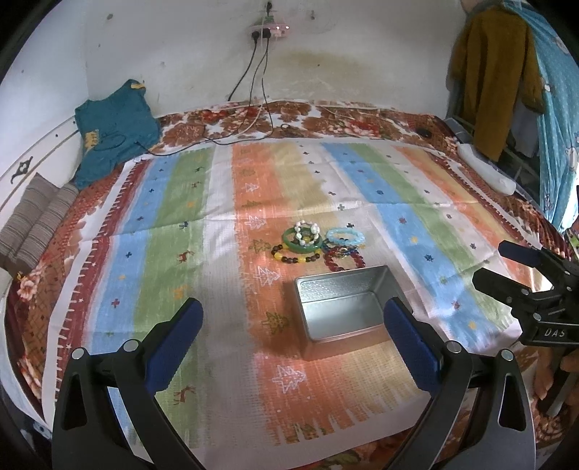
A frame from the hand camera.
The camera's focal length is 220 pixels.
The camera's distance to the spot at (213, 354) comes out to 25 centimetres.
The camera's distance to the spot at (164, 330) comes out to 8 centimetres.
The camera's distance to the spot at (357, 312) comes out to 31 centimetres.
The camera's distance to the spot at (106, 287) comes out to 29 centimetres.
